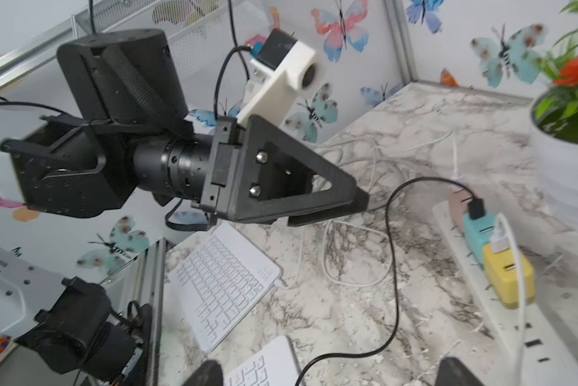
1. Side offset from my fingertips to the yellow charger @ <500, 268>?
right 14.8cm
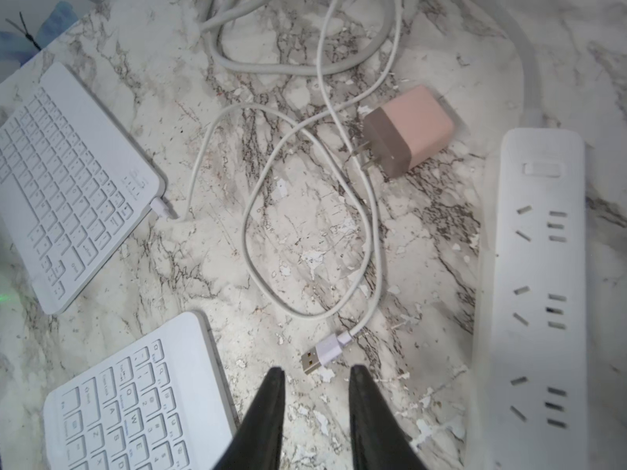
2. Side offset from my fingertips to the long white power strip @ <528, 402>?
right 10.3cm
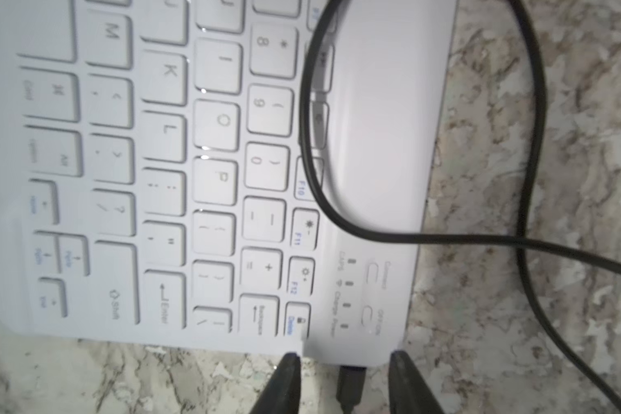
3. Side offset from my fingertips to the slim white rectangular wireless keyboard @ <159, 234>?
left 6.4cm
